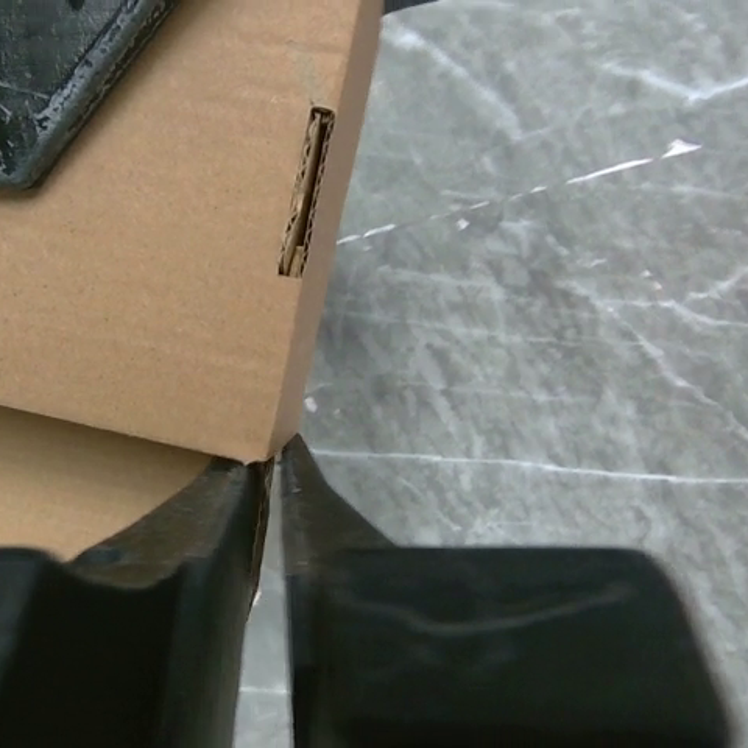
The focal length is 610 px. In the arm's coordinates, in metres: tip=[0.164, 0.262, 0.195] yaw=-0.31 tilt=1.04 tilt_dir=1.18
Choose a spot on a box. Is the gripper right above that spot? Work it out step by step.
Box: pixel (137, 296)
Where the gripper would land: (267, 446)
Offset right in the picture ≈ -0.026 m
Offset up in the picture ≈ 0.026 m
Picture right, in the arm's axes = (cos(yaw), sin(yaw)) = (cos(-0.31), sin(-0.31)) = (0.952, -0.305)
Picture up, in the arm's axes = (-sin(yaw), cos(yaw)) = (0.305, 0.952)
Move = offset right * picture right + offset up * picture up = -0.026 * (0.952, -0.305) + 0.026 * (0.305, 0.952) = (-0.017, 0.033) m
Target = tip + move = (0.164, 0.262) + (-0.017, 0.033) = (0.147, 0.295) m
Distance to move = sqrt((-0.017)^2 + 0.033^2) = 0.037 m
Lined up (within 0.02 m)? 0.037 >= 0.02, so no
